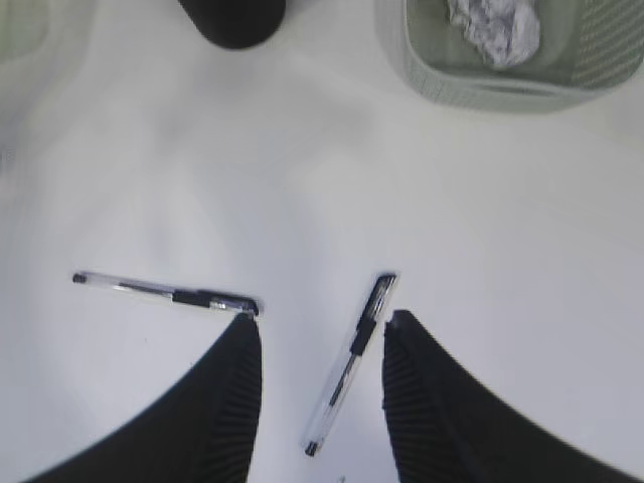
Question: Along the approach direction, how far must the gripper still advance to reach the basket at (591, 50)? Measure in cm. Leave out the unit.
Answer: 28.5

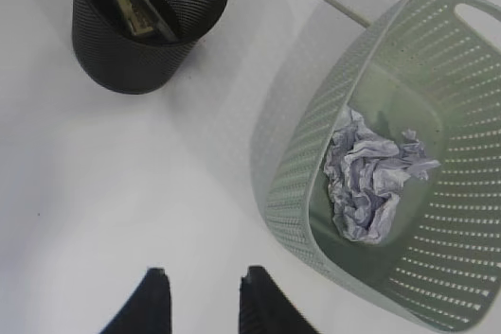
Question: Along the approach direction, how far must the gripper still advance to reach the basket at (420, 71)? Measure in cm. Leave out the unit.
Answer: 28.9

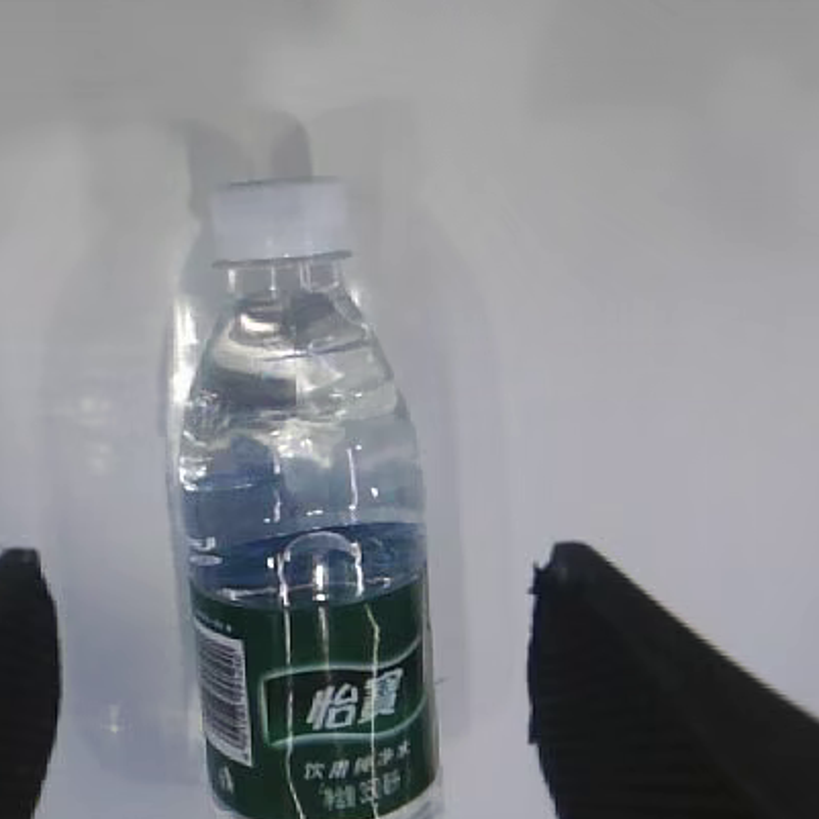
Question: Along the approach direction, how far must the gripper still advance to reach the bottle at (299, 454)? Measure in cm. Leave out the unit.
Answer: 10.2

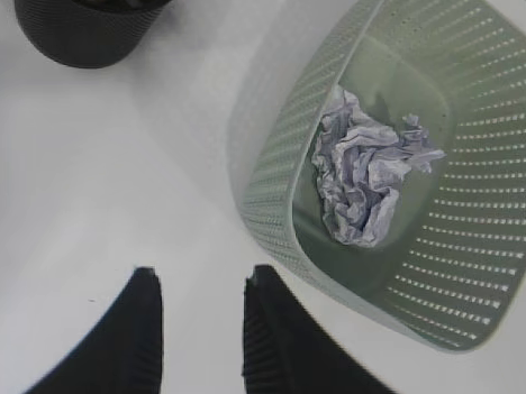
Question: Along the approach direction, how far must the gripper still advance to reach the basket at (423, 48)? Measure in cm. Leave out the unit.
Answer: 29.5

